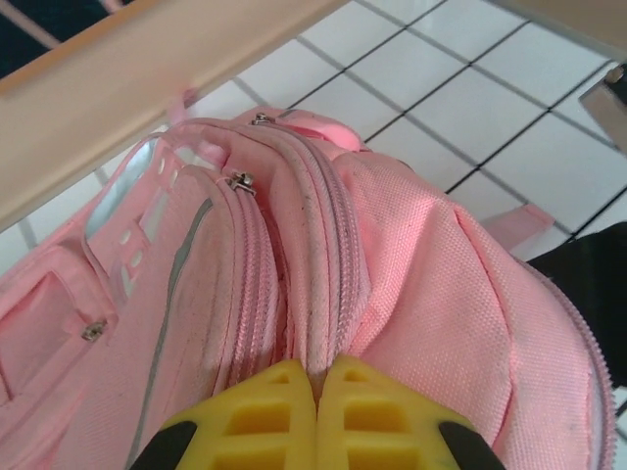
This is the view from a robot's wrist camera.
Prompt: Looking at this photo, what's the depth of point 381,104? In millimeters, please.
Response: 423 mm

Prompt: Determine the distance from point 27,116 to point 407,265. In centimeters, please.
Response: 46.9 cm

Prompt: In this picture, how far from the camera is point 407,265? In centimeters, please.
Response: 10.6 cm

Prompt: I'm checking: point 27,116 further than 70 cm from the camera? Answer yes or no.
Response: No

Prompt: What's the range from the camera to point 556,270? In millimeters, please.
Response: 156 mm

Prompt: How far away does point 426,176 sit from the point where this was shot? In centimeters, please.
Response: 37.2 cm

